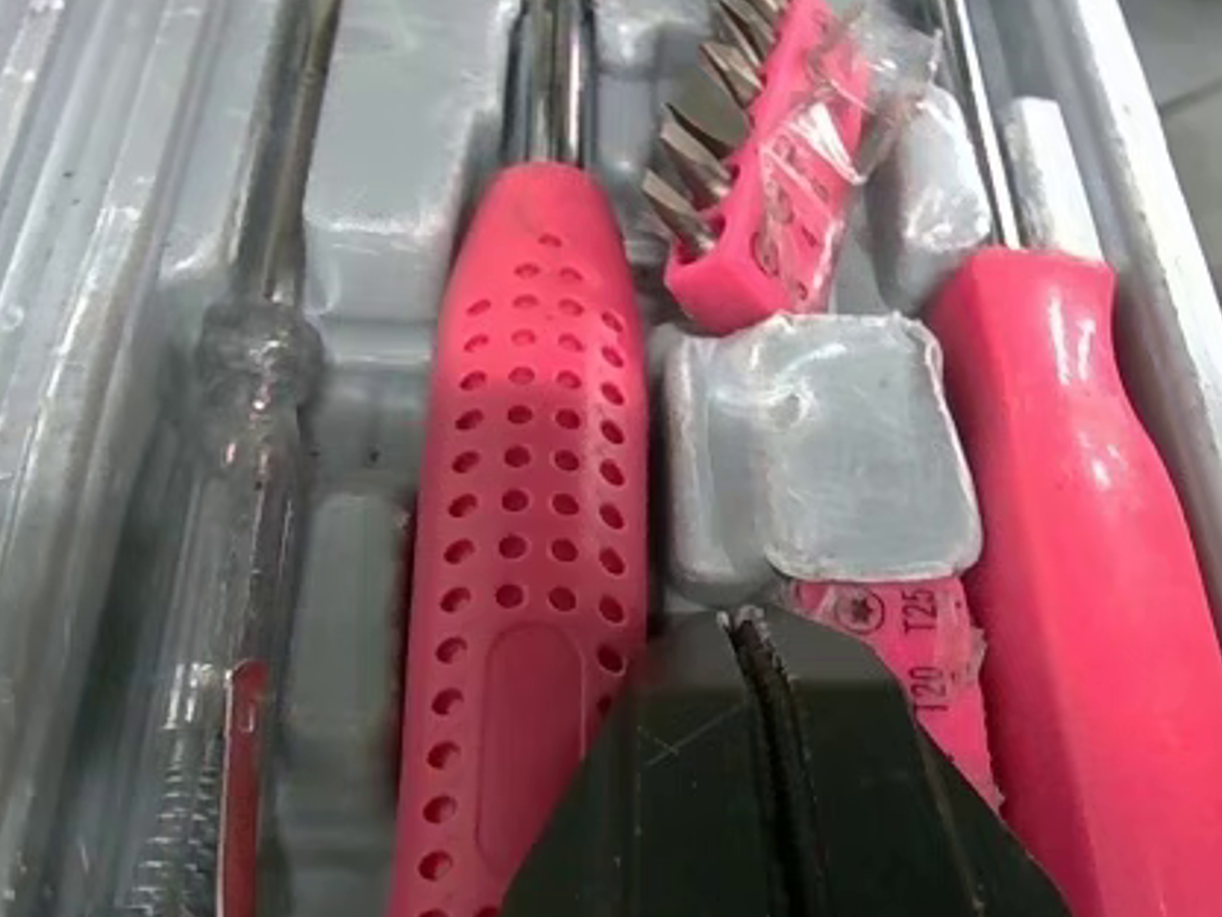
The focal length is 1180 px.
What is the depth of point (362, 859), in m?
0.097
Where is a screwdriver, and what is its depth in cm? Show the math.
Pixel: (530, 489)
Endpoints: (415, 552), (645, 576)
Size in pixels = sqrt((645 - 415)**2 + (576 - 552)**2) = 231 px
True size ~ 2.1 cm
Distance = focal length * true size / size in pixels = 1180 * 2.1 / 231 = 10.7 cm
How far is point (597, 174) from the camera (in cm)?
13.5
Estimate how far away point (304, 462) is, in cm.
11.3
